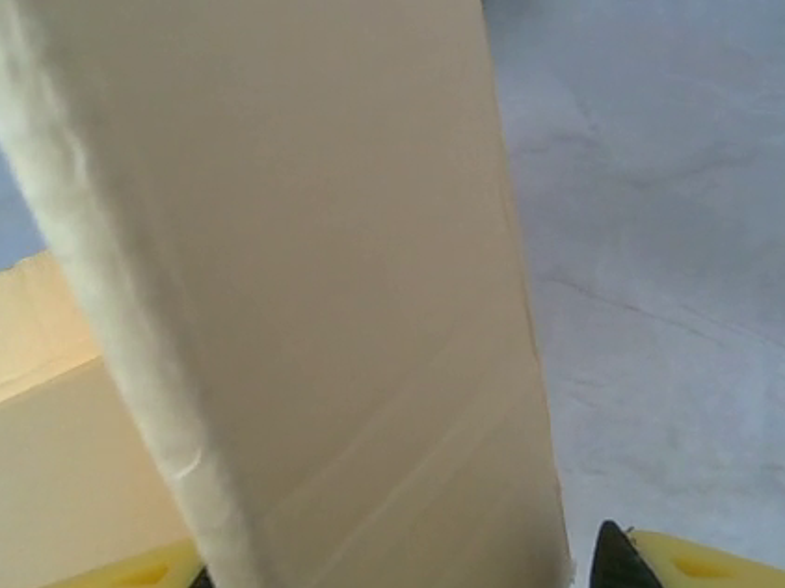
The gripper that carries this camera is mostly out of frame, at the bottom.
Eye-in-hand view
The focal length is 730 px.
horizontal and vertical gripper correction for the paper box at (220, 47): left by 0.6 in / up by 2.6 in
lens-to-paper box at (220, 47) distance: 2.1 in
